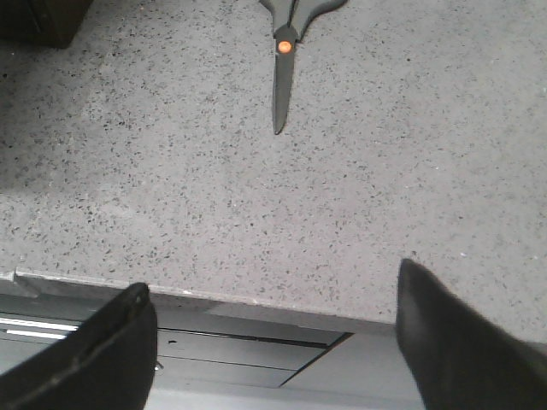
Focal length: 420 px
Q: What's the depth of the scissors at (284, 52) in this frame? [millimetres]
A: approx. 332 mm
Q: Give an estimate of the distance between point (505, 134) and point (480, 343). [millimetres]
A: approx. 286 mm
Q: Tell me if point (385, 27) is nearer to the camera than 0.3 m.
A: no
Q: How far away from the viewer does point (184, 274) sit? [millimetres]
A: approx. 243 mm
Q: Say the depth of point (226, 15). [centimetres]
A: approx. 35.3 cm
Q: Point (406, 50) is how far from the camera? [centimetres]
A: approx. 35.3 cm
